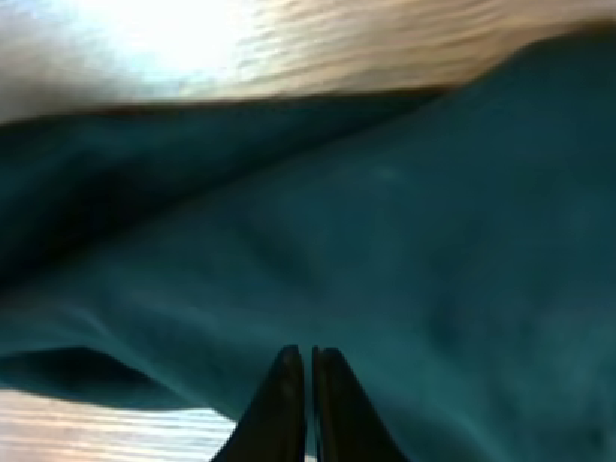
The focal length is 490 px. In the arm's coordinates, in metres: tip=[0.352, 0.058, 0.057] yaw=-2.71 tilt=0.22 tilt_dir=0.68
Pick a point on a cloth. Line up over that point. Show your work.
Cloth: pixel (444, 223)
Spot straight below the gripper: (360, 223)
Gap right in the picture ~ 0.025 m
Gap up in the picture ~ 0.004 m
Picture right, in the arm's axes = (cos(yaw), sin(yaw)) = (cos(-2.71), sin(-2.71)) = (-0.908, -0.418)
Picture up, in the arm's axes = (-sin(yaw), cos(yaw)) = (0.418, -0.908)
Move = gap right * picture right + gap up * picture up = 0.025 * (-0.908, -0.418) + 0.004 * (0.418, -0.908) = (-0.021, -0.014) m
New position = tip + move = (0.352, 0.058) + (-0.021, -0.014) = (0.331, 0.044) m
Length of the move = sqrt((-0.021)**2 + (-0.014)**2) = 0.025 m
Already lined up (within 0.02 m)? 0.025 >= 0.02, so no
